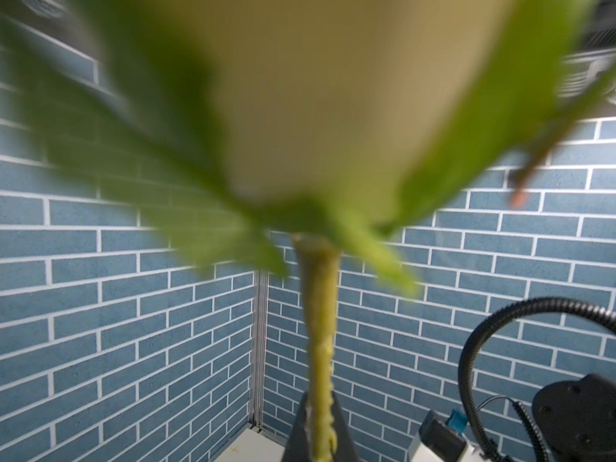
<question>Need the closer of point column 489, row 377 and point column 239, row 372 to the camera.
A) point column 239, row 372
B) point column 489, row 377</question>
<answer>B) point column 489, row 377</answer>
<question>Which object, point column 100, row 429 or point column 26, row 397, has more distance to the camera?
A) point column 26, row 397
B) point column 100, row 429</question>
<answer>B) point column 100, row 429</answer>
<question>How far is it from point column 82, row 364 over to point column 239, row 372?
A) 0.432 m
B) 4.463 m
C) 2.049 m
D) 0.941 m</question>
<answer>A) 0.432 m</answer>
<question>camera to point column 438, row 293 distance pls
A) 1.046 m
B) 1.862 m
C) 0.588 m</question>
<answer>C) 0.588 m</answer>
<question>Would you say point column 400, row 225 or point column 82, row 364 is farther from the camera?
A) point column 400, row 225
B) point column 82, row 364</question>
<answer>B) point column 82, row 364</answer>
<question>Compute the norm of the vector from point column 438, row 293 to point column 100, row 429.
A) 0.725 m
B) 0.194 m
C) 1.401 m
D) 0.375 m</question>
<answer>A) 0.725 m</answer>
